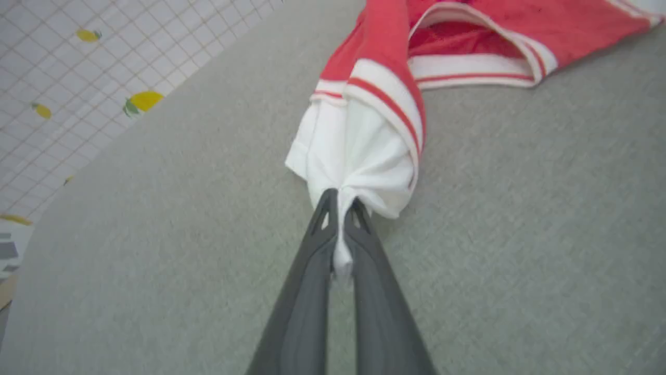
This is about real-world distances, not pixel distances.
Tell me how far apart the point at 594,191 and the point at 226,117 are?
26.4cm

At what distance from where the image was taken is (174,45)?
2.333 feet

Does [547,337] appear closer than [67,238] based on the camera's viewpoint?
Yes

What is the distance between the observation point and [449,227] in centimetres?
13.0

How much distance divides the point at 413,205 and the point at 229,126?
17.4 centimetres

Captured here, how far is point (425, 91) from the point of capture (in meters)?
0.170

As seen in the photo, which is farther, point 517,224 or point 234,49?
point 234,49

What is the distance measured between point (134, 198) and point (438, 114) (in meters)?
0.265

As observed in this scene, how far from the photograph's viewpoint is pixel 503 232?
0.122 meters

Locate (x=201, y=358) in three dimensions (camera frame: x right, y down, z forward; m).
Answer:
(-0.073, 0.101, 0.137)

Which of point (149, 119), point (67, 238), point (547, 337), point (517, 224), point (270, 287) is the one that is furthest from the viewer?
point (149, 119)

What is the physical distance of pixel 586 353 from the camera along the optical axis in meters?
0.094

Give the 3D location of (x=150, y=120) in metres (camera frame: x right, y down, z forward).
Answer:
(-0.227, -0.072, 0.312)

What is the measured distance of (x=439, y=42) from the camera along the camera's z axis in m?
0.169

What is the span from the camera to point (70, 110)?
0.666 m

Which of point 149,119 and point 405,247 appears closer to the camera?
point 405,247

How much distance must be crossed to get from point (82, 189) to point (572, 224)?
450mm

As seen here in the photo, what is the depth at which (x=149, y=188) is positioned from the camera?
226 millimetres

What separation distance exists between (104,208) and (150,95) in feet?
2.187

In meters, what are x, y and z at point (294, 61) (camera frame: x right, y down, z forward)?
(-0.036, -0.111, 0.243)

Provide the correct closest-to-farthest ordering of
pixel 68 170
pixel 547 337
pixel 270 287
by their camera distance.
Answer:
pixel 547 337 < pixel 270 287 < pixel 68 170

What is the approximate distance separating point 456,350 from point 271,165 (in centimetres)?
15.0

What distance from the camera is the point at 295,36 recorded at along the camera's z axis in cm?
27.2
